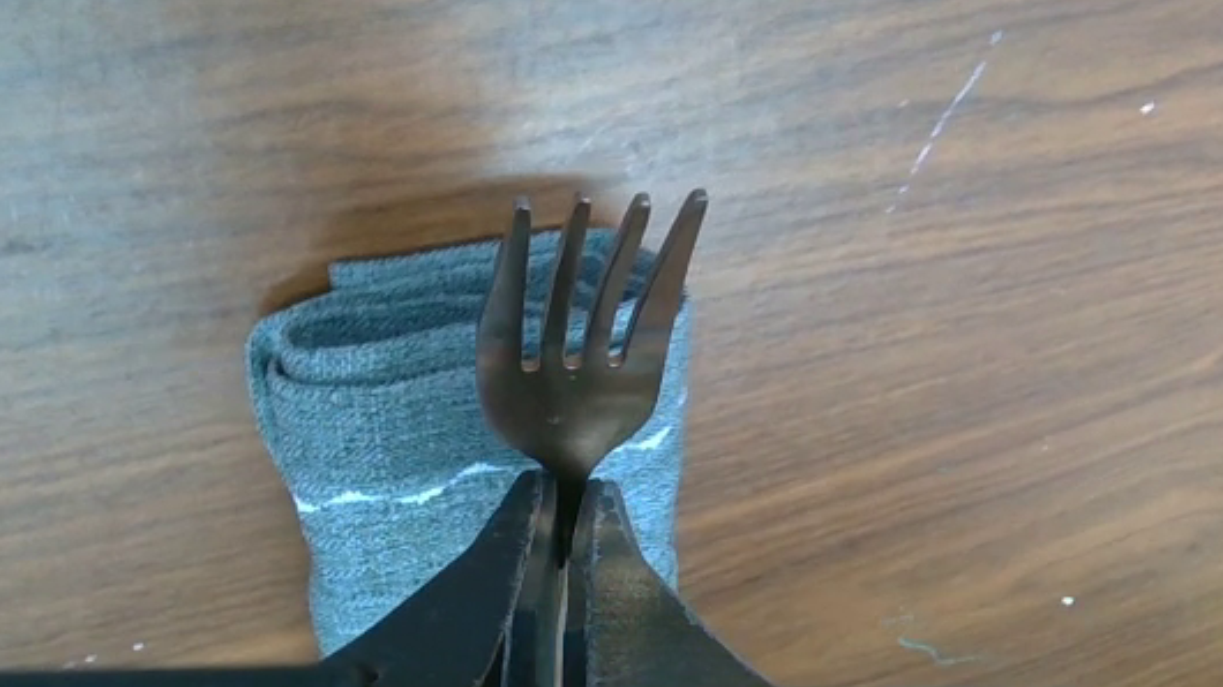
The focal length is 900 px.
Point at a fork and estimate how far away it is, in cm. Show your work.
Pixel: (566, 406)
Endpoints: (478, 331), (661, 377)
Size in the image = sqrt((661 - 478)^2 + (377 - 331)^2) = 189 px
Physical size: about 3.0 cm
Distance from the camera = focal length * physical size / size in the image = 900 * 3.0 / 189 = 14.3 cm
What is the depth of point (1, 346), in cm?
16.2
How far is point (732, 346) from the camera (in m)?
0.21
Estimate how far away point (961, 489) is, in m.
0.26
